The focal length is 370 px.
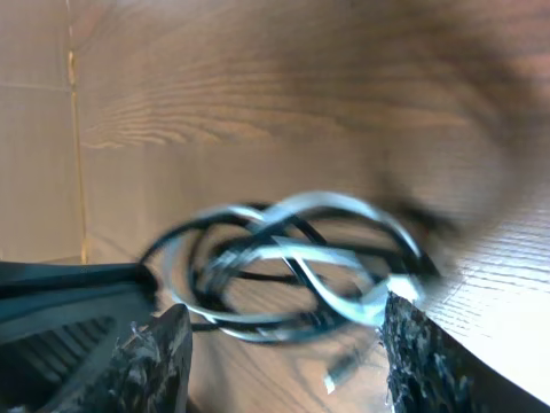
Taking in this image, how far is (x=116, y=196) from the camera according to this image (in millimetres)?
695

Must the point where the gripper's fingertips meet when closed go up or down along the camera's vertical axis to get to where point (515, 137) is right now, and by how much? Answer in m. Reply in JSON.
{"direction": "up", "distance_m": 0.072}

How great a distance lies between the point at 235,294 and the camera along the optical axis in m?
0.425

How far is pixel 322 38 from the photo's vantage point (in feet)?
0.960

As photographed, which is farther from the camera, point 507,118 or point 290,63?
point 290,63

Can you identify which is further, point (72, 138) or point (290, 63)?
point (72, 138)

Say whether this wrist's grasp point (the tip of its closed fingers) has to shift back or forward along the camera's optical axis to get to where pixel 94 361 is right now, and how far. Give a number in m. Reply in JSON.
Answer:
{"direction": "forward", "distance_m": 0.047}

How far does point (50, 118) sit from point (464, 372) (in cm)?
93.9

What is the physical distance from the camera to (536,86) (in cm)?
19.0

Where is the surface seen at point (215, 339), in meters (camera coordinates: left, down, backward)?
(0.074, 0.167, -0.471)

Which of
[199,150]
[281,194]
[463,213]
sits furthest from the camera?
[199,150]

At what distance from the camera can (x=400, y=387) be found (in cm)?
8.1

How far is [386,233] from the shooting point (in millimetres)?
267

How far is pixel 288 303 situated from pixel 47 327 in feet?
0.813

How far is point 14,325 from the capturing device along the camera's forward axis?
0.435ft

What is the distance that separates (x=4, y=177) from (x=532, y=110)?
90.7 cm

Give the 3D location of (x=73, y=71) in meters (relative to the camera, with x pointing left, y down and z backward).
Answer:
(0.446, -0.299, -0.822)

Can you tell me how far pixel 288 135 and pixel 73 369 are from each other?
9.67 inches

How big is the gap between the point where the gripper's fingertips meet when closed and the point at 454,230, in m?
0.176

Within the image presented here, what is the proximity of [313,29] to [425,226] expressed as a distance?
7.05 inches

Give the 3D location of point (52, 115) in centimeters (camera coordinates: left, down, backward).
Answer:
(48.8, -19.9, -81.2)

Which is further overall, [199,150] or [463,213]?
[199,150]

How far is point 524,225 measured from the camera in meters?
0.201

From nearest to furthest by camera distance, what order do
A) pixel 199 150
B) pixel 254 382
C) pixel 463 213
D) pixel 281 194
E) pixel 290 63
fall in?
pixel 463 213, pixel 290 63, pixel 281 194, pixel 254 382, pixel 199 150

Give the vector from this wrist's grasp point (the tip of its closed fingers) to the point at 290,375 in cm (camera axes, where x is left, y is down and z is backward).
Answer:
(-1.5, 13.3, -27.2)

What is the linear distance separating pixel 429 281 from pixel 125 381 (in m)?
0.226

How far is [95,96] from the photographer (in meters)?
0.730
